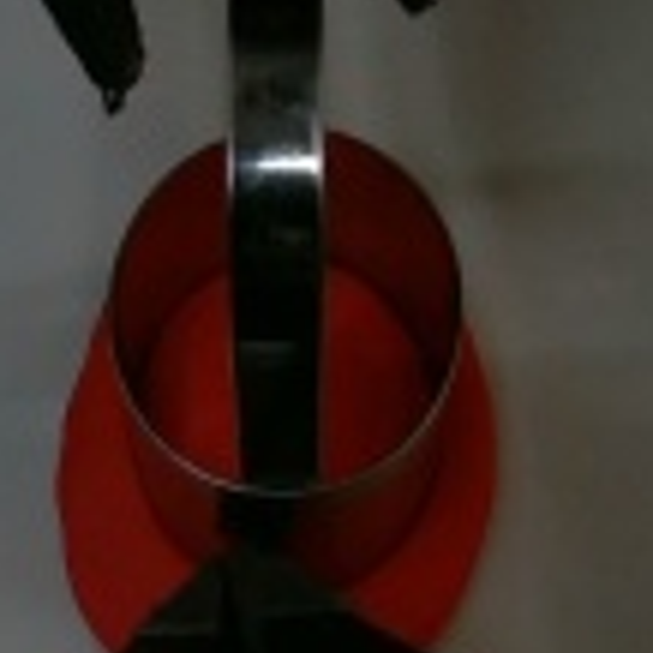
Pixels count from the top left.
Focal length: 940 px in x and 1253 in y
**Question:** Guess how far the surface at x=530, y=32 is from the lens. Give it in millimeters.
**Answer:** 225 millimeters

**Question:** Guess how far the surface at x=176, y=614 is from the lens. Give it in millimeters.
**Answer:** 116 millimeters

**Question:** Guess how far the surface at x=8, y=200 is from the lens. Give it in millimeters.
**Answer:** 203 millimeters

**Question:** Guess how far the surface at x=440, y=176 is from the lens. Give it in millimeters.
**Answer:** 206 millimeters

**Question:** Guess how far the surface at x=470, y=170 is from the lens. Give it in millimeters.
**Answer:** 207 millimeters

